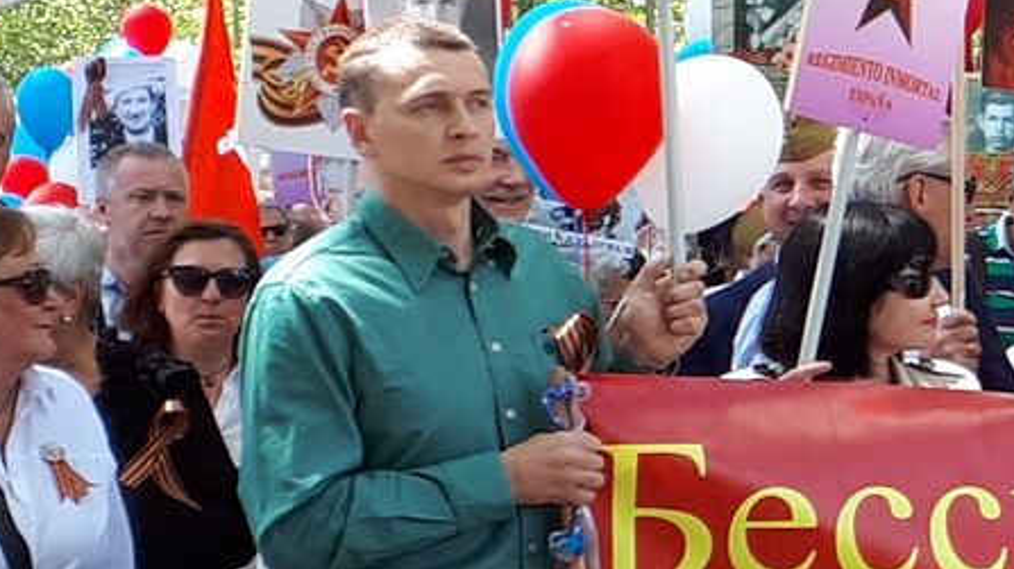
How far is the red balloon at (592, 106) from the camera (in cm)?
650.8
